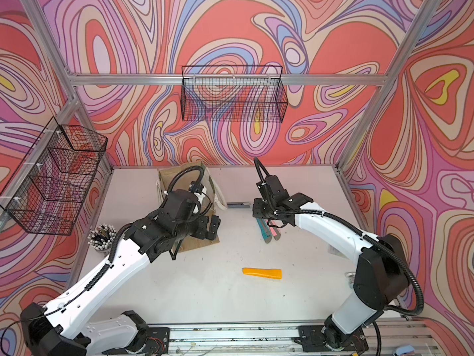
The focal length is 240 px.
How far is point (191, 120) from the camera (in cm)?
107.9
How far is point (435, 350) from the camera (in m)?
0.741
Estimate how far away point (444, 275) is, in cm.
70.1
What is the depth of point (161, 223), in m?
0.543
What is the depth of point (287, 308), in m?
0.827
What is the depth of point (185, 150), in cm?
119.5
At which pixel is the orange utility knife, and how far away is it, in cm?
(266, 273), 88.1 cm
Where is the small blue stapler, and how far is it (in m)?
(407, 351), 0.717 m
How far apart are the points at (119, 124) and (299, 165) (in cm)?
90.2
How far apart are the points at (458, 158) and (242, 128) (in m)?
0.726
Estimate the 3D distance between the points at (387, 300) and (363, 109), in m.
0.844
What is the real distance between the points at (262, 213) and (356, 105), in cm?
65.2
